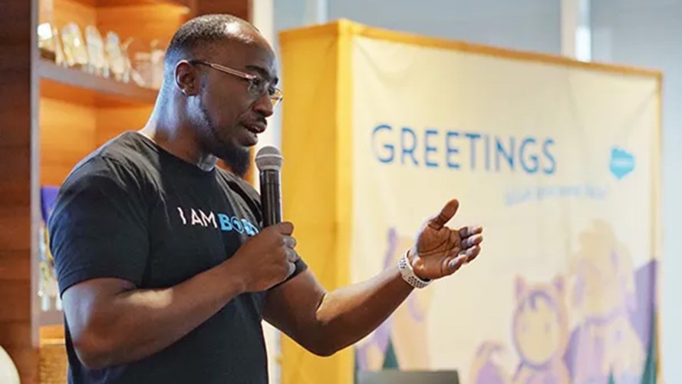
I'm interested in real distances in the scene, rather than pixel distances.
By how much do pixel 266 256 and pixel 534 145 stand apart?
447 cm

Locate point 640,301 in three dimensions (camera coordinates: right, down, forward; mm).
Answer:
(1216, 444, 7988)

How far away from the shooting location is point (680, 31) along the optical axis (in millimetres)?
9406

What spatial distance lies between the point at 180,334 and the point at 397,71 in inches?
148

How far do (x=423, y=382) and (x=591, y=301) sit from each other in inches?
67.0

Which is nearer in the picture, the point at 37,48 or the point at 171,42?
the point at 171,42

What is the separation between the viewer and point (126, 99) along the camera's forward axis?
6262 mm

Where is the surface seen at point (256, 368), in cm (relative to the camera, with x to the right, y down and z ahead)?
(-14, 29, 323)

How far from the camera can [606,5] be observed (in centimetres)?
967

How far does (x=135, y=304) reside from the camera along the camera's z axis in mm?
2723

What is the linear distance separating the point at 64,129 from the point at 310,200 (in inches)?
32.4

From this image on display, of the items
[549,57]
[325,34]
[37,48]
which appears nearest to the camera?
[37,48]

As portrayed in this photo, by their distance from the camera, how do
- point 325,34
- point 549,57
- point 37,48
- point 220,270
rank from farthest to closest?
point 549,57 > point 325,34 > point 37,48 > point 220,270

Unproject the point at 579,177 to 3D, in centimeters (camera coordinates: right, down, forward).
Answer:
(92, -5, 760)

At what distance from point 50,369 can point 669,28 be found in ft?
17.1

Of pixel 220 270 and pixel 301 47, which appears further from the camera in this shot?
pixel 301 47

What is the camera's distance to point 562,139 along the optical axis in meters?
7.47

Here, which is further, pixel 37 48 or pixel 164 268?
pixel 37 48

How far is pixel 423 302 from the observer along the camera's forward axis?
6.58m

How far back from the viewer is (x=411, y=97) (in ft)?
21.5

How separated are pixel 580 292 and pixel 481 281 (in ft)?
2.43

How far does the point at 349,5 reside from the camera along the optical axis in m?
9.79

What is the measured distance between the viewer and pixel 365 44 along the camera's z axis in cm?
630
